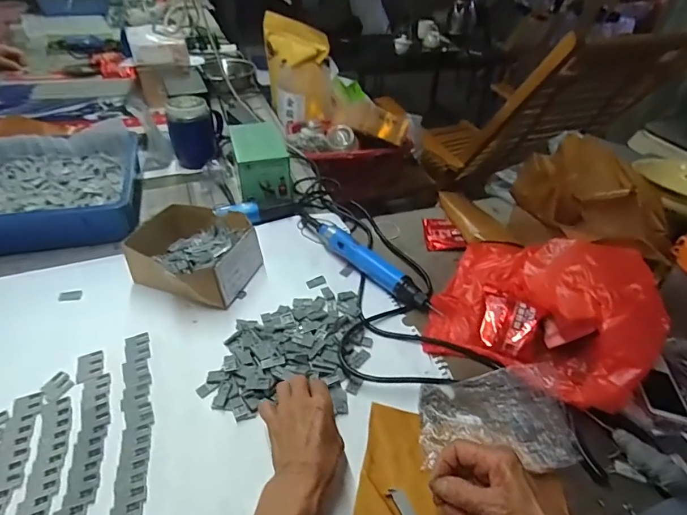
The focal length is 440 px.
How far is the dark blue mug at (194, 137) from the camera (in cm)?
90.7
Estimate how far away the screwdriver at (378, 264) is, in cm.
64.2
